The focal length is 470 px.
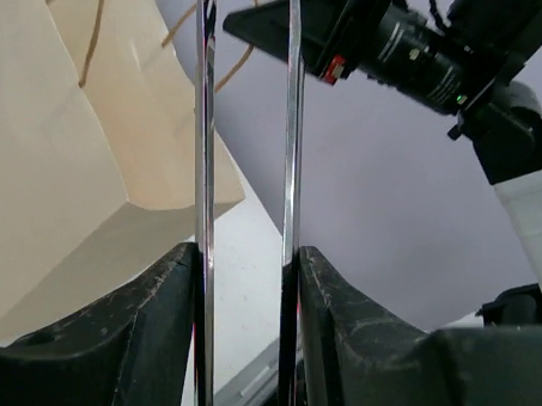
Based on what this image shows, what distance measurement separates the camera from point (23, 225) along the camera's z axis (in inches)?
15.31

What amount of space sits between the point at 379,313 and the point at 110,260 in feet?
1.18

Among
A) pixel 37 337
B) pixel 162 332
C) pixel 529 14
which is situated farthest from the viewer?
pixel 529 14

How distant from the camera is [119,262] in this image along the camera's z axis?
1.381 ft

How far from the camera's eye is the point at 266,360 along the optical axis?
74.1cm

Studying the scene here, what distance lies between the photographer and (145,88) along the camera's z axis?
436 mm

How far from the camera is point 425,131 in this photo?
31.92 inches

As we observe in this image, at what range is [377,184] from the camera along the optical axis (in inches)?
34.42

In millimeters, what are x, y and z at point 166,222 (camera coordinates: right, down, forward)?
(-86, 16, 389)

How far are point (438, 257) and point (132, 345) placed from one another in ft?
2.76

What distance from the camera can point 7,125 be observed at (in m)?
0.40

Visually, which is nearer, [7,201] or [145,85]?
[7,201]

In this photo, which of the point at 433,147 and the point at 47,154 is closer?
the point at 47,154

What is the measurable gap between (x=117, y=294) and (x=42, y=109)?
1.035 ft

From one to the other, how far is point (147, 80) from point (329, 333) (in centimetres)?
39.9

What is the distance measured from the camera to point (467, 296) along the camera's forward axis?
33.18 inches

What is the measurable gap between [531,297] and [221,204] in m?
0.36

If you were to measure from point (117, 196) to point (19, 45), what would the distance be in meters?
0.17

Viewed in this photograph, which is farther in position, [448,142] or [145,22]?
[448,142]

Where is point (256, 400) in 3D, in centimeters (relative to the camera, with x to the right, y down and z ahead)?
(-2.1, 29.0, 68.5)

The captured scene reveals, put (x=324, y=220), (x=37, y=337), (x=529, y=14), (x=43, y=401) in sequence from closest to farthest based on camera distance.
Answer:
(x=43, y=401)
(x=37, y=337)
(x=529, y=14)
(x=324, y=220)

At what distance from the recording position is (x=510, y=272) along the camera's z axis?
2.612ft

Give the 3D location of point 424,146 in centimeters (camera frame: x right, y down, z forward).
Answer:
(26.6, -9.9, 81.8)
